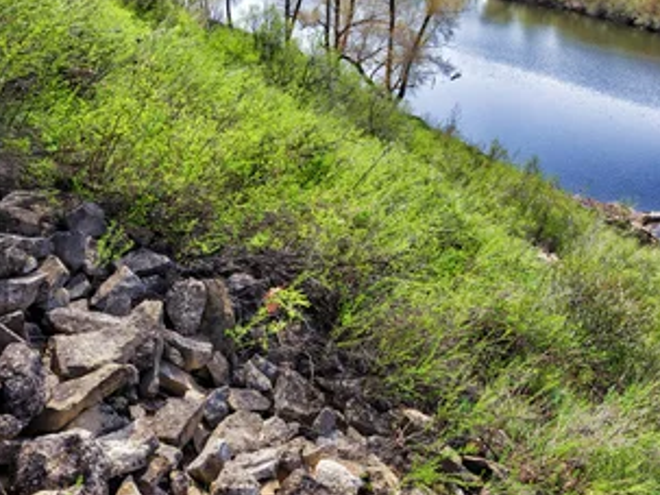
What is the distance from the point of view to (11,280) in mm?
2707

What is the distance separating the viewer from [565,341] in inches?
192

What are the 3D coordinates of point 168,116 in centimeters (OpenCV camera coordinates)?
(-108, -88, 473)

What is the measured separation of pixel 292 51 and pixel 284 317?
37.2 feet

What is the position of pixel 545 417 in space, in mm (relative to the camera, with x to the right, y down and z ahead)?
(1188, 937, 3974)

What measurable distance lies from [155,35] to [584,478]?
480 cm

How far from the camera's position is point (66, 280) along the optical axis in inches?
118

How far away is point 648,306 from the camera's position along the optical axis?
6196 mm

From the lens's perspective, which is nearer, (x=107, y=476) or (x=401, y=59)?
(x=107, y=476)

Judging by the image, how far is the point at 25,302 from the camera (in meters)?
2.67

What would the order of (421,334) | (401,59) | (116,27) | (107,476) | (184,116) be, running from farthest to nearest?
1. (401,59)
2. (116,27)
3. (184,116)
4. (421,334)
5. (107,476)

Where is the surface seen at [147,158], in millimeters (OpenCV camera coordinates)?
(-987, -482, 3799)

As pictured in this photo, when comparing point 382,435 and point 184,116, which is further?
point 184,116

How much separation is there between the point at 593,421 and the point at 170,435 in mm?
2356

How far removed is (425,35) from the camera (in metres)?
25.4

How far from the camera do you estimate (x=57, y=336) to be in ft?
8.59

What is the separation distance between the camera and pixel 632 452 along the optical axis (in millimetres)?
3754

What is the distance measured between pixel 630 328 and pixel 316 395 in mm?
3436

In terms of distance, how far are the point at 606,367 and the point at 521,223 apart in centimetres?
559

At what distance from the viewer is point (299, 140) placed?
5.46 m

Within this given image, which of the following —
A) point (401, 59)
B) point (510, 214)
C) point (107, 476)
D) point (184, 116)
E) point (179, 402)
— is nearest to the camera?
point (107, 476)

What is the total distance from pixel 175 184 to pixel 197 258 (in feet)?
1.37

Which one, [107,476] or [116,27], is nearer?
[107,476]
